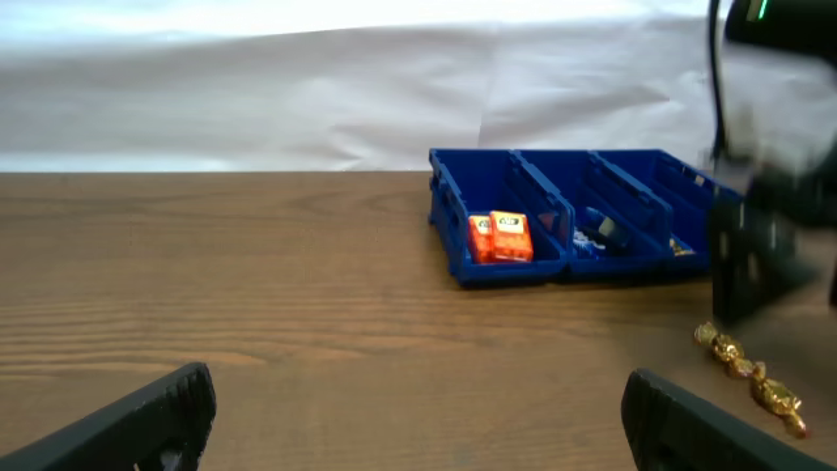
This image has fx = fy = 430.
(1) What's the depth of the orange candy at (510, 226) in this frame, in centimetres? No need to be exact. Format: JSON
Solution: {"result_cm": 40}
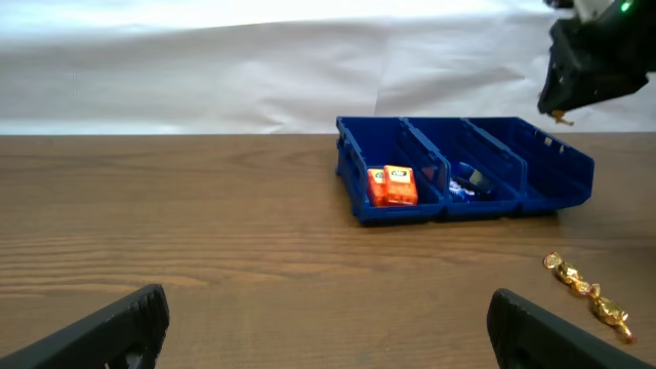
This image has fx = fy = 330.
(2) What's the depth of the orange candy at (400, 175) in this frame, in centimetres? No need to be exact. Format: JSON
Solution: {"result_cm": 41}
